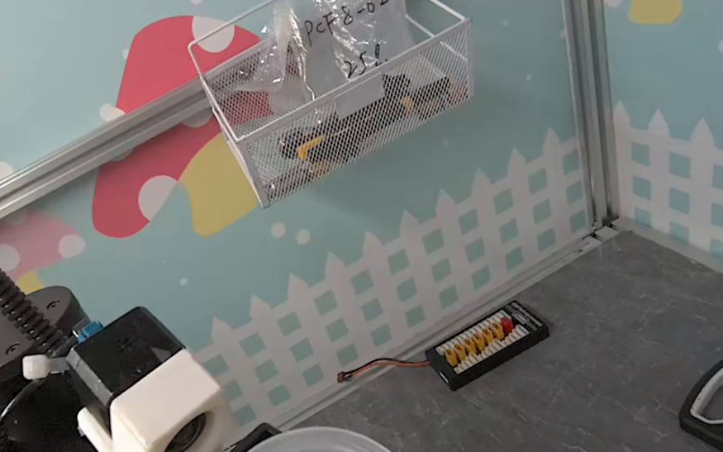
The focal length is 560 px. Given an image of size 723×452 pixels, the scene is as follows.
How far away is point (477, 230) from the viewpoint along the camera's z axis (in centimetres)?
87.3

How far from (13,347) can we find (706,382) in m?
0.641

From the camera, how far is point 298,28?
61.1cm

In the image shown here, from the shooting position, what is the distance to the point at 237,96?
24.32 inches

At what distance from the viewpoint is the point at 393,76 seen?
58.3 cm

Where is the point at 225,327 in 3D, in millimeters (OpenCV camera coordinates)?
(-194, 133, 746)

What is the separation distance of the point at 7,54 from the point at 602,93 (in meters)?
0.756

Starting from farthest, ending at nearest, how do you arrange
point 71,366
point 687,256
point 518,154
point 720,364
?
1. point 518,154
2. point 687,256
3. point 720,364
4. point 71,366

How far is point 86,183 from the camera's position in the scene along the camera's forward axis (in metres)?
0.615

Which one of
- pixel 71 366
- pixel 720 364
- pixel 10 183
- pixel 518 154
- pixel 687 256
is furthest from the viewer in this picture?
pixel 518 154

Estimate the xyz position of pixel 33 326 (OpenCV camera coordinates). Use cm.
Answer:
(-12.2, 3.5, 18.9)

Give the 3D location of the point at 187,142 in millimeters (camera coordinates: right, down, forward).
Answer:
(-210, -91, 652)

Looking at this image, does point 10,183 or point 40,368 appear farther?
point 10,183

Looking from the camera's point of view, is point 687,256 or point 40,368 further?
point 687,256

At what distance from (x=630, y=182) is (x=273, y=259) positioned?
534 mm

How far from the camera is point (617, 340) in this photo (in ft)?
2.305

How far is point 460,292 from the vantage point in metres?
0.899

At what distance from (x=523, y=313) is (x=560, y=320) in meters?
0.046

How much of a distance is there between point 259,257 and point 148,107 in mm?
230

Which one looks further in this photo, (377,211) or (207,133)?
(377,211)

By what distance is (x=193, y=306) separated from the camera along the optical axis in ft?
2.352

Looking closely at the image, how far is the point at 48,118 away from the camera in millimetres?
581

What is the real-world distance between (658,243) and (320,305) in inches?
18.90
